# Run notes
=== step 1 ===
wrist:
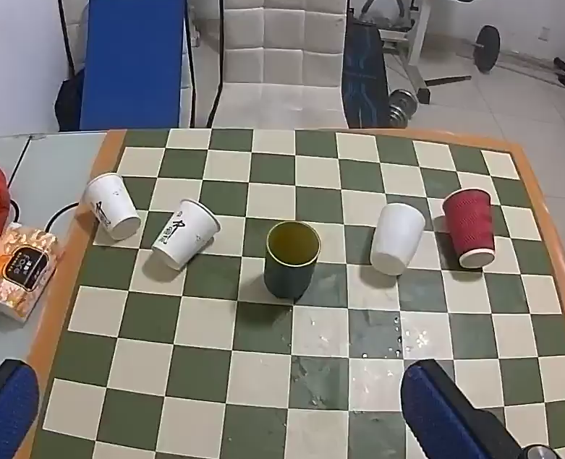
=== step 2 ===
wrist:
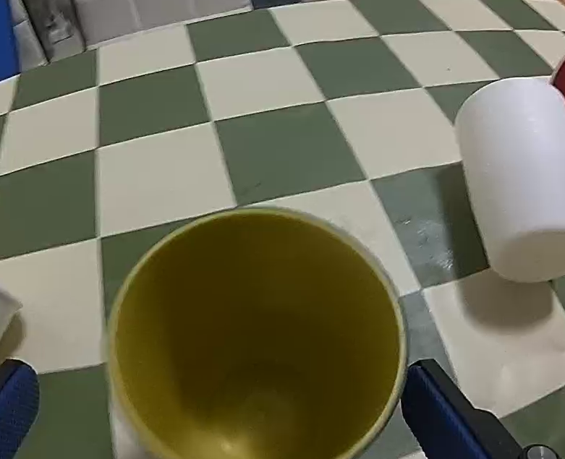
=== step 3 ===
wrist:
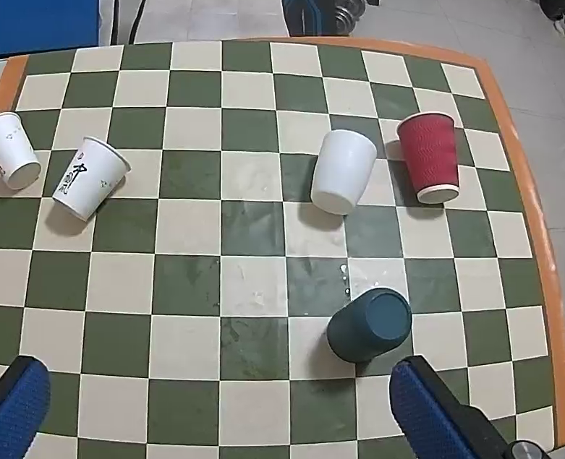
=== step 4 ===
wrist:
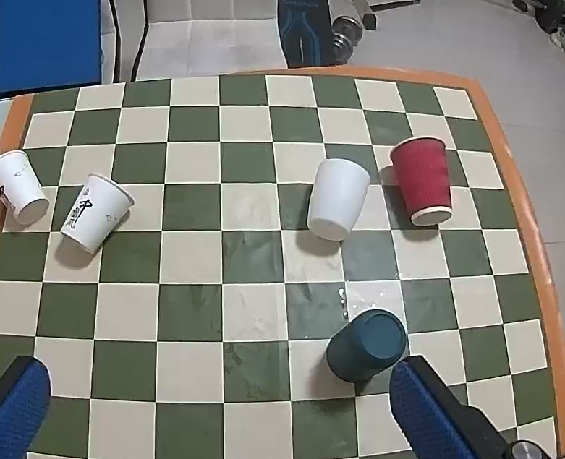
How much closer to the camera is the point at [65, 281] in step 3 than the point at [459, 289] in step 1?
180 mm
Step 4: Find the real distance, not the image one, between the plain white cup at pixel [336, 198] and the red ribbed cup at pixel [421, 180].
133 mm
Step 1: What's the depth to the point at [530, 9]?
2244 mm
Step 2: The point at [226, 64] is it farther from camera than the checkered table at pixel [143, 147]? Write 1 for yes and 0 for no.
1
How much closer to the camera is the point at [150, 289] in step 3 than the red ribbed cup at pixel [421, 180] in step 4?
94 mm
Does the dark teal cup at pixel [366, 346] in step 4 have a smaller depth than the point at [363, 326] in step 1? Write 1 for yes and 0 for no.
1
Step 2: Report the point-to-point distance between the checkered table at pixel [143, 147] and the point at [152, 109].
39 mm
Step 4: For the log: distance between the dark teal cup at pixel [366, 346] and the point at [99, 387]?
311 mm
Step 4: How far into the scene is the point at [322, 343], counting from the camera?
539 mm
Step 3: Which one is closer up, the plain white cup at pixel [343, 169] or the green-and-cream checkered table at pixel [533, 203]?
the plain white cup
